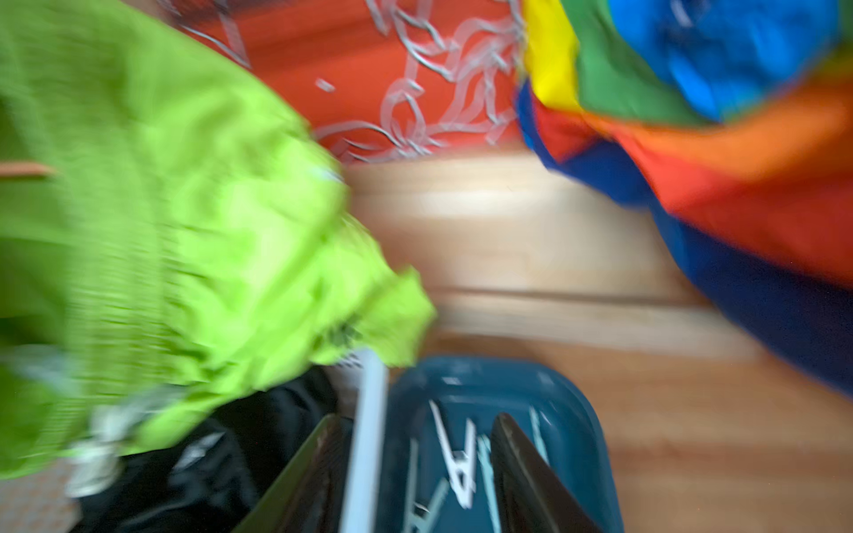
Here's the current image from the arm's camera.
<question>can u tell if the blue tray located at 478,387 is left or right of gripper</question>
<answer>Right.</answer>
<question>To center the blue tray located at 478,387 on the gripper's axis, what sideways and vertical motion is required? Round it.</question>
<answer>2 in to the right / 6 in down.</answer>
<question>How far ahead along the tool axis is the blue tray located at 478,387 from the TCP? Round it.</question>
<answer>6 in.</answer>
